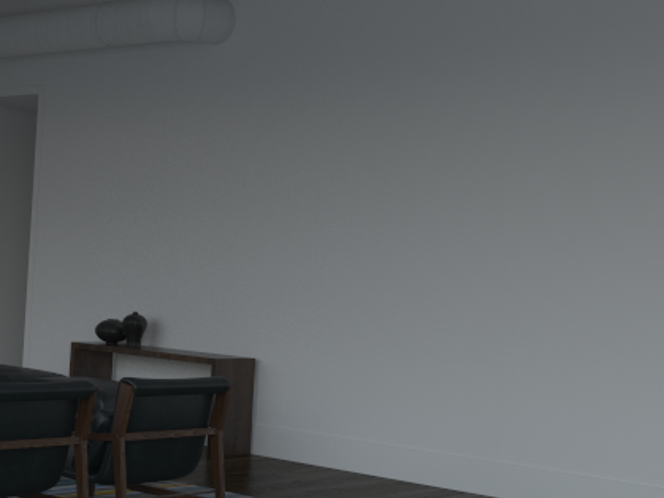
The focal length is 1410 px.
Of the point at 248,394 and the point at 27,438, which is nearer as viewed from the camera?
the point at 27,438

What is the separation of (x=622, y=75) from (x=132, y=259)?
3808mm

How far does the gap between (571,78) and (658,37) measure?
1.72ft

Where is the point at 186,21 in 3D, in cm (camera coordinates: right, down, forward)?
(-96, -150, 920)

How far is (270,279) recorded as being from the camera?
9.08 m

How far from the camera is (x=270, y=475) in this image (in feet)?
27.0

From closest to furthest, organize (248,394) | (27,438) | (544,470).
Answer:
(27,438), (544,470), (248,394)

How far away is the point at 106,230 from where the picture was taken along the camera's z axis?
395 inches

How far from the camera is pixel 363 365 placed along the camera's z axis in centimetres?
860

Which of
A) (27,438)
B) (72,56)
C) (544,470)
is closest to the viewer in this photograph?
(27,438)

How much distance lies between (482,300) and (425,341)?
45cm

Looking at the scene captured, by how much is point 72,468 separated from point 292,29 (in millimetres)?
3851

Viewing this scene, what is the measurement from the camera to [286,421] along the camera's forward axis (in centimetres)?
895

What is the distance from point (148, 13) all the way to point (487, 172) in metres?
2.64

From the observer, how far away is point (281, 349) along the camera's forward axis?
9002 mm

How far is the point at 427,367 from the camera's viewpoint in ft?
27.3

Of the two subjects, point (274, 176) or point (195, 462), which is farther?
point (274, 176)

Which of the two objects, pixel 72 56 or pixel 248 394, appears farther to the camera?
pixel 72 56

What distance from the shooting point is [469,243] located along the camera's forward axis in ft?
26.9

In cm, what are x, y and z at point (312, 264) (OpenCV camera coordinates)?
(-12, 9, 887)

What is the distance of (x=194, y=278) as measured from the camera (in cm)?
949

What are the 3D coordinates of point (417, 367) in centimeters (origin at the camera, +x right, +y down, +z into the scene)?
(49, 69, 837)

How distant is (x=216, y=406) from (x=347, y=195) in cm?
259
